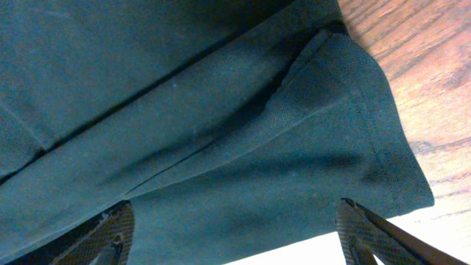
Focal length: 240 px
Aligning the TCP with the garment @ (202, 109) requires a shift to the left.
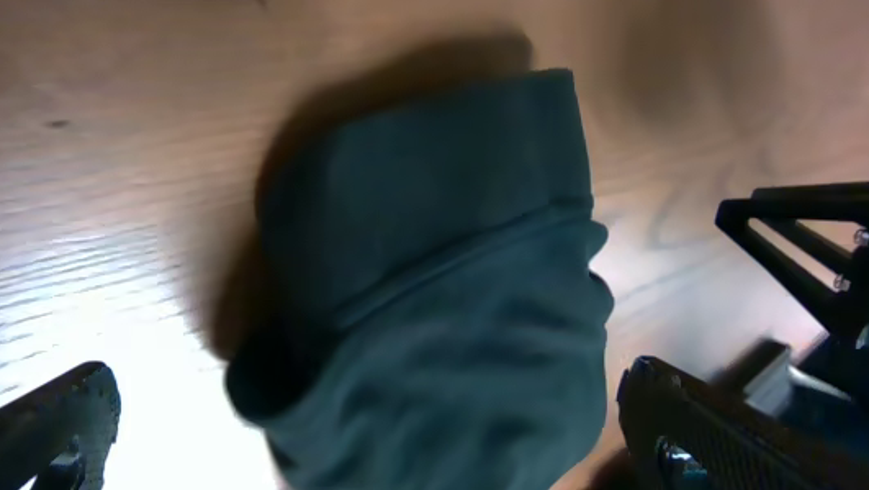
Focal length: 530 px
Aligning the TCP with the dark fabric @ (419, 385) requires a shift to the right.
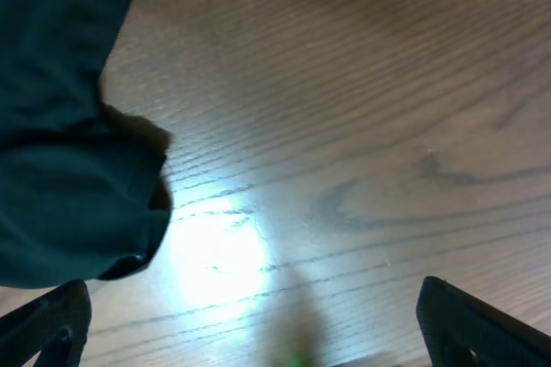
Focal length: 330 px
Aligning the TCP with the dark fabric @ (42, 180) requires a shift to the left.
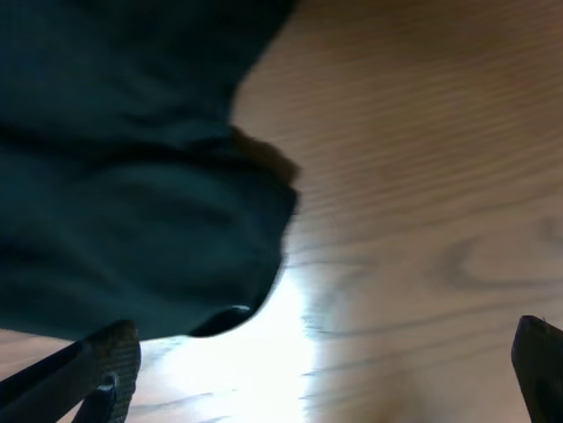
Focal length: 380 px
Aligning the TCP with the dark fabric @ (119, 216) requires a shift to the left.
